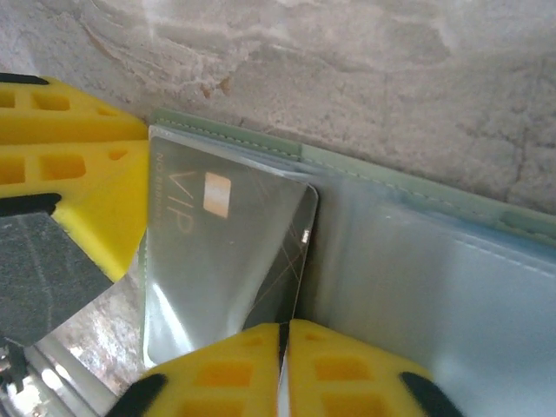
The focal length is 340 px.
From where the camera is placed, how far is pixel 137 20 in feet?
0.357

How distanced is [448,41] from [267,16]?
0.140 ft

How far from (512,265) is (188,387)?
6.2cm

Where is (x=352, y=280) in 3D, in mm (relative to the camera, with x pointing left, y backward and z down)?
(-17, -80, 17)

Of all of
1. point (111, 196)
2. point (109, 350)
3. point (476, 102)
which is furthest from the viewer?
point (109, 350)

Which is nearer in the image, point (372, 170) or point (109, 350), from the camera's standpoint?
point (372, 170)

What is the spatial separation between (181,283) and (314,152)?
2.42 inches

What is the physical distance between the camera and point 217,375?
7.2 centimetres

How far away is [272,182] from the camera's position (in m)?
0.083

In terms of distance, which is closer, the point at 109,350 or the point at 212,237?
the point at 212,237

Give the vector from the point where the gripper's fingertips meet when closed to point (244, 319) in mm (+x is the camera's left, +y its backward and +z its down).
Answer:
(11, -6, -3)

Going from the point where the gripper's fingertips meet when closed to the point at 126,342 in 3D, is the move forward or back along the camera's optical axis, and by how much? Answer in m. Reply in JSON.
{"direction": "forward", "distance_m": 0.074}

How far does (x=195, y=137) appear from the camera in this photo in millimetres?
96

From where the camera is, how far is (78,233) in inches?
3.28

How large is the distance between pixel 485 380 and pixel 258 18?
0.095 m

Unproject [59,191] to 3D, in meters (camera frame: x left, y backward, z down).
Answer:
(0.052, -0.080, -0.004)

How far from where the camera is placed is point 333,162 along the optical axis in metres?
0.080

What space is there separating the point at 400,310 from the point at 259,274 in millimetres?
37

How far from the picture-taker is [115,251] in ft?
0.315

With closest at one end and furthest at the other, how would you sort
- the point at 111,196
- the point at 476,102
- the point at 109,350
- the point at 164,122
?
the point at 476,102 → the point at 111,196 → the point at 164,122 → the point at 109,350

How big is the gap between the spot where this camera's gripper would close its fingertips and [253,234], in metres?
0.030

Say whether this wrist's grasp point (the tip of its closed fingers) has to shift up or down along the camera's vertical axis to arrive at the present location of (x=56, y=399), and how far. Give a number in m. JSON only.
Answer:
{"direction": "down", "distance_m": 0.113}

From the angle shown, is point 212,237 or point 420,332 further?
point 212,237

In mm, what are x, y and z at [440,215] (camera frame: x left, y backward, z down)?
(-32, -68, 1)

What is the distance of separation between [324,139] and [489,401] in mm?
65

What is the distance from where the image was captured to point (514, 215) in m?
0.061

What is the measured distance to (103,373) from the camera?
19.4 cm
